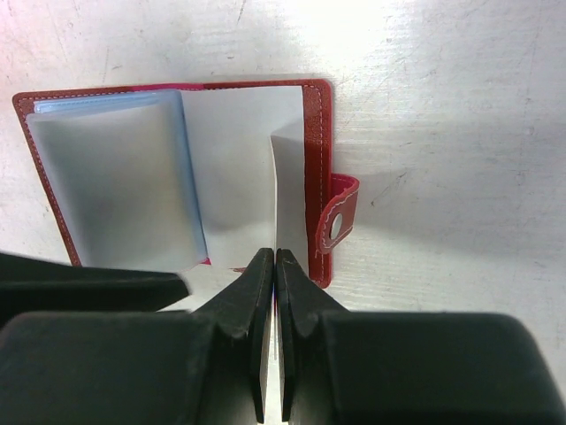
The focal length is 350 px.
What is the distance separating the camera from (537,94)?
11.9 cm

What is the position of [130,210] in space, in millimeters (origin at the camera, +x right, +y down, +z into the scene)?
(-75, 0, 172)

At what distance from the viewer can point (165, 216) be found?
181mm

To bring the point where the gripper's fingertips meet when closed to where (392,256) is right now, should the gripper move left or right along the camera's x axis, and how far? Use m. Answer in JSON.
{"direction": "right", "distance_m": 0.056}

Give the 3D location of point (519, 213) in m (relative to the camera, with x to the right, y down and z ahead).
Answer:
(0.094, 0.001, 0.136)

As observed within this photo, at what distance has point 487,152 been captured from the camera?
0.132 metres

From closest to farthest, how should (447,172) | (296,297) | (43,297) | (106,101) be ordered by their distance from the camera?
(296,297), (43,297), (447,172), (106,101)

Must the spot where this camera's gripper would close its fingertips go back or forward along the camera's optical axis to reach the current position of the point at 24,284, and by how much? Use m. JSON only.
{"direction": "back", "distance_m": 0.040}

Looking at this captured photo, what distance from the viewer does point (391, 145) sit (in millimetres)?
144

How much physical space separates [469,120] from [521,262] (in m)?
0.064

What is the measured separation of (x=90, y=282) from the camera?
4.78 inches

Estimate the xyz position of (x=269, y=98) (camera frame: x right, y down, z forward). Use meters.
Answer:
(-0.005, -0.049, 0.153)

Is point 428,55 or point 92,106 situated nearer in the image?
point 428,55

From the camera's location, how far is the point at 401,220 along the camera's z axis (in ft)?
0.512

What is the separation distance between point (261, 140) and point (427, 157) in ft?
0.238

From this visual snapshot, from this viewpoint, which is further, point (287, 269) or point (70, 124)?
point (70, 124)

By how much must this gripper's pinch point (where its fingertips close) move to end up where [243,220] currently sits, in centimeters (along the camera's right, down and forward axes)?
(-1.7, -1.4, 3.5)

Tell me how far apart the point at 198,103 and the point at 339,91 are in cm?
6.7

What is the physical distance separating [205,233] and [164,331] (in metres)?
0.167

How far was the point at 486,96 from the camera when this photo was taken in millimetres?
124

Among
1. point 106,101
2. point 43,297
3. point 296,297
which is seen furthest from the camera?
point 106,101

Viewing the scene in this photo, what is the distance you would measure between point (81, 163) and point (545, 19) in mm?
184

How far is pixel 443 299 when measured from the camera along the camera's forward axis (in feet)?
0.538

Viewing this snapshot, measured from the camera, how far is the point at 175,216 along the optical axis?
0.184 m

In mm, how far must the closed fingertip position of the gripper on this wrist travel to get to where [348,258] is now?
45

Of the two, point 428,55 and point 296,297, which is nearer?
point 296,297

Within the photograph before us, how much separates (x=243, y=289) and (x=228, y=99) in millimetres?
97
